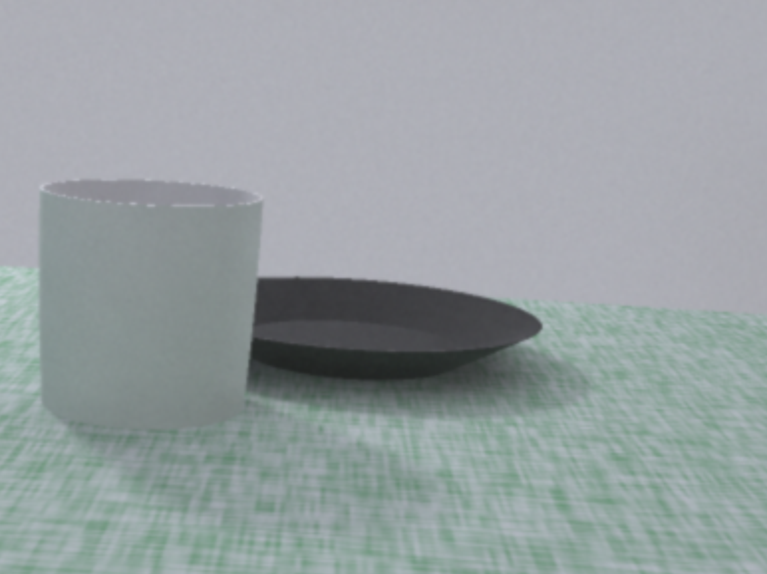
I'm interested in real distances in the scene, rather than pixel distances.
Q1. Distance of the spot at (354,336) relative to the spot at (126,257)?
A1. approximately 221 mm

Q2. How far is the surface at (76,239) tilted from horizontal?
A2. approximately 89 degrees

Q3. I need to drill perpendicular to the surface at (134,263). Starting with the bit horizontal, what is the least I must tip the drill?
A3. approximately 1 degree

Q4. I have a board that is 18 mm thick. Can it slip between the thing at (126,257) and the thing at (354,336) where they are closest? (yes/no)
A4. no

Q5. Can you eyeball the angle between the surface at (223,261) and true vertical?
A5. approximately 1 degree

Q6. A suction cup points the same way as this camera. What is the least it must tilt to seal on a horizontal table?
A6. approximately 80 degrees

